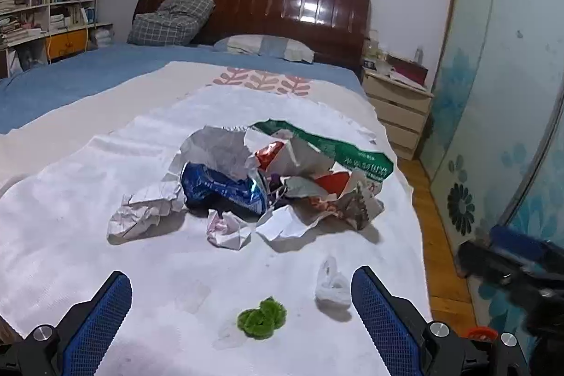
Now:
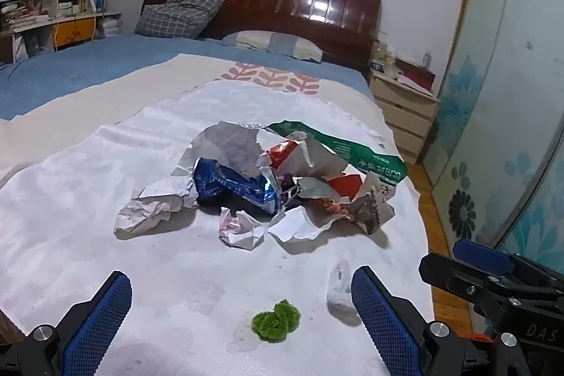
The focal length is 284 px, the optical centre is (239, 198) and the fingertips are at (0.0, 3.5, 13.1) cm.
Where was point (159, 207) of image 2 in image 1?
[148, 212]
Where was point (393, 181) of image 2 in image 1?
[379, 177]
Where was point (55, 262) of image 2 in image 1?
[51, 267]
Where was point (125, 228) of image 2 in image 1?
[116, 233]
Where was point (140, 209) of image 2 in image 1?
[130, 214]
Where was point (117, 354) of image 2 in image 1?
[110, 353]
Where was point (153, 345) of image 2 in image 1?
[142, 344]
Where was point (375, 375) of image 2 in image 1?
[366, 371]
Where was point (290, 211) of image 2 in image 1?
[277, 211]
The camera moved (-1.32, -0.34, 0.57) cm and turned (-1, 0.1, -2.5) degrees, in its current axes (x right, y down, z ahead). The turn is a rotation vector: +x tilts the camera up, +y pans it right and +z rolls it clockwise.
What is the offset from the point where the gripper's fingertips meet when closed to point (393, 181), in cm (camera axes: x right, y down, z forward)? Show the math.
In image 1: (379, 177)
Lens distortion: too large to triangulate
Depth: about 27.3 cm
Right of the camera: about 16.6 cm
Down from the camera: about -1.8 cm
Offset = (right, down, depth) - fingertips = (16.6, -1.8, 27.3) - (0.0, 3.5, 13.1) = (16.6, -5.3, 14.2) cm
Between the fingers? no
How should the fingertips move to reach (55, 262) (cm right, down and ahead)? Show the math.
In image 1: (51, 267)
Lens distortion: too large to triangulate
Depth: about 19.6 cm
Right of the camera: about -15.3 cm
Down from the camera: about 5.4 cm
Offset = (right, down, depth) - fingertips = (-15.3, 5.4, 19.6) - (0.0, 3.5, 13.1) = (-15.3, 1.9, 6.5) cm
Between the fingers? no
